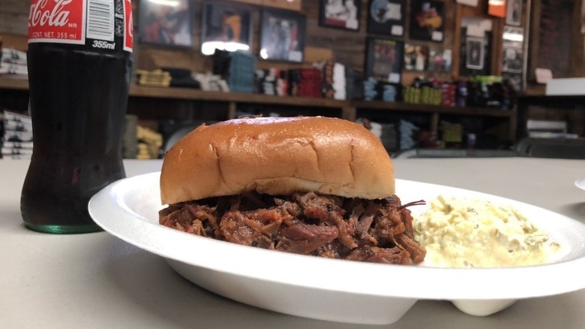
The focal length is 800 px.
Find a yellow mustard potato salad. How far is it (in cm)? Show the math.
Position in the image: (480, 235)
Endpoints: (414, 226), (558, 247)
Apparent size = √((558 - 414)² + (247 - 226)²) = 146 px
Real size ≈ 7.0 cm
Depth = focal length × real size / apparent size = 800 × 7.0 / 146 = 38.4 cm
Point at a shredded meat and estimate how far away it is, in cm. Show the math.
Position in the image: (305, 226)
Endpoints: (159, 212), (413, 235)
Apparent size = √((413 - 159)² + (235 - 212)²) = 255 px
Real size ≈ 12.5 cm
Depth = focal length × real size / apparent size = 800 × 12.5 / 255 = 39.2 cm
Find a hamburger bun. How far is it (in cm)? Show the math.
Position in the image: (277, 160)
Endpoints: (163, 162), (388, 158)
Apparent size = √((388 - 163)² + (162 - 158)²) = 225 px
Real size ≈ 11.3 cm
Depth = focal length × real size / apparent size = 800 × 11.3 / 225 = 40.2 cm
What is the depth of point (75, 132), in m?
0.439
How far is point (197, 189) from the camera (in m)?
0.404
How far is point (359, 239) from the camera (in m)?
0.391
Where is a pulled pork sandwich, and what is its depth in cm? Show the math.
Position in the image: (289, 189)
Endpoints: (163, 167), (409, 212)
Apparent size = √((409 - 163)² + (212 - 167)²) = 250 px
Real size ≈ 12.5 cm
Depth = focal length × real size / apparent size = 800 × 12.5 / 250 = 40.0 cm
